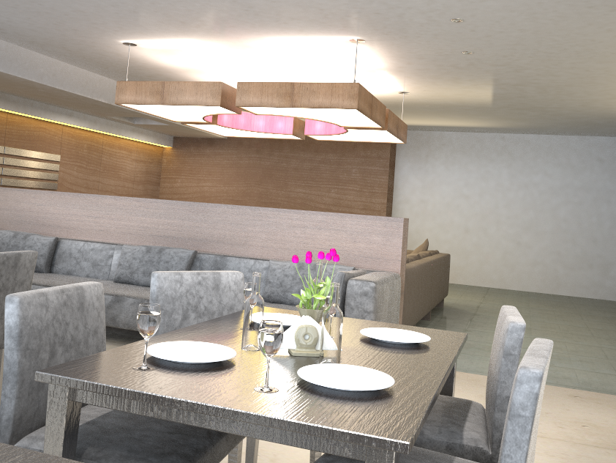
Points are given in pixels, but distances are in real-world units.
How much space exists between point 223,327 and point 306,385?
2.10ft

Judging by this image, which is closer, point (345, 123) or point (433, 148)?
point (345, 123)

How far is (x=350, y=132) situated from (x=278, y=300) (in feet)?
9.98

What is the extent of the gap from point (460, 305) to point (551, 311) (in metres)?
1.14

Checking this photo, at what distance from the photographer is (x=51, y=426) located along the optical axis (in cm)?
138

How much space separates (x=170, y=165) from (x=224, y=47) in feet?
20.0

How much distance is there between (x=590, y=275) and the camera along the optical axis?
10.1 metres

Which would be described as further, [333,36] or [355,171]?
[355,171]

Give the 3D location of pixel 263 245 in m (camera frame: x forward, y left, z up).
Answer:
(4.96, 0.34, -0.10)

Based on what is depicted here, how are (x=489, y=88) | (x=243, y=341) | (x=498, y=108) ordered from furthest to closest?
1. (x=498, y=108)
2. (x=489, y=88)
3. (x=243, y=341)

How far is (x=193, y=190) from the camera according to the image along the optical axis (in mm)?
11708

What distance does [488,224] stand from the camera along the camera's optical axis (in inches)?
416

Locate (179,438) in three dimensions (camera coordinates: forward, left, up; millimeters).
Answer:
(1557, 299, -478)

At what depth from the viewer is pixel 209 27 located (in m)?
5.38

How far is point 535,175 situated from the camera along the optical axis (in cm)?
1034

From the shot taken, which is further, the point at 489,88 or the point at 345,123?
the point at 489,88

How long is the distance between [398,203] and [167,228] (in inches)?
253

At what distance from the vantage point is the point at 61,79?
727cm

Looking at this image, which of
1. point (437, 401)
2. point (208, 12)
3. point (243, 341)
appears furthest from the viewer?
point (208, 12)

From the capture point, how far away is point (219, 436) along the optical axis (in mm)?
1638

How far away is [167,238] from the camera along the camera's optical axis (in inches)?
205

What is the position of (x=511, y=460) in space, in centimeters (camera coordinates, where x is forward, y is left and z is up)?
(119, -36, -40)

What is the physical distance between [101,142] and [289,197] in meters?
3.23
